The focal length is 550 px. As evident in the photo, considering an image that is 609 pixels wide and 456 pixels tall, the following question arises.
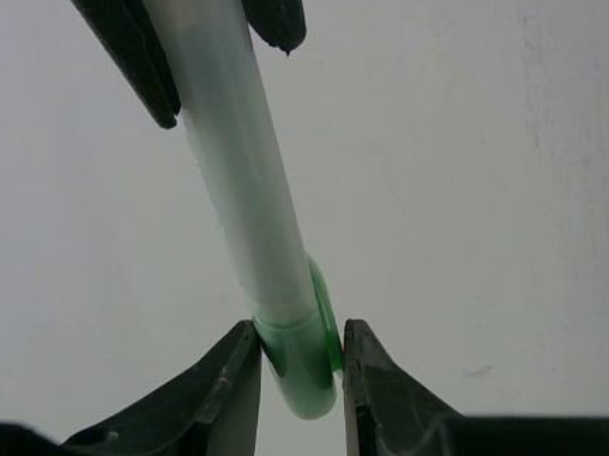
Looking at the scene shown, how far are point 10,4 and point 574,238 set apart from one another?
56.2 cm

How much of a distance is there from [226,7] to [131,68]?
0.016 m

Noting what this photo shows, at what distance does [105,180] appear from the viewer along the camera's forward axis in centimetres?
55.6

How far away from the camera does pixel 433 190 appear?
0.503 metres

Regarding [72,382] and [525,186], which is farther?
[72,382]

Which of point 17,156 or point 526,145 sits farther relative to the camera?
point 17,156

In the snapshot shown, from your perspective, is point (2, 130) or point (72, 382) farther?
point (72, 382)

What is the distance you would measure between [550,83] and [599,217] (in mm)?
123

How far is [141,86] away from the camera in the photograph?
8.4 cm

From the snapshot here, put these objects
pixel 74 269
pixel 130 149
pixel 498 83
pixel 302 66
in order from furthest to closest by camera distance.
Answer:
pixel 74 269
pixel 130 149
pixel 302 66
pixel 498 83

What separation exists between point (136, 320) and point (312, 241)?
0.211 metres

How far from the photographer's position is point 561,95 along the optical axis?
18.12 inches

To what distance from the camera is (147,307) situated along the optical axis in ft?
1.903

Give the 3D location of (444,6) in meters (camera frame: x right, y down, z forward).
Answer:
(0.117, -0.184, 0.468)

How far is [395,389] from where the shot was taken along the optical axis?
9.2cm

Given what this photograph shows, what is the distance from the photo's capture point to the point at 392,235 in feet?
1.705

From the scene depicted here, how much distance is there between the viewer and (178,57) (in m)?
0.085

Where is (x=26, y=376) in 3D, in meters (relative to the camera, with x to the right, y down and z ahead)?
(-0.324, 0.173, 0.635)

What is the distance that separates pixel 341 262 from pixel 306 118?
0.139m

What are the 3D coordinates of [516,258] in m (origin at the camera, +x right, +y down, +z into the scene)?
(0.194, 0.028, 0.498)

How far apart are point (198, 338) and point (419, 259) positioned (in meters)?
0.244

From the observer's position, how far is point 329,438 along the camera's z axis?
1.910 feet

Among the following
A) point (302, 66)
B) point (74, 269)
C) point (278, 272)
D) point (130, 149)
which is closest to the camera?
point (278, 272)
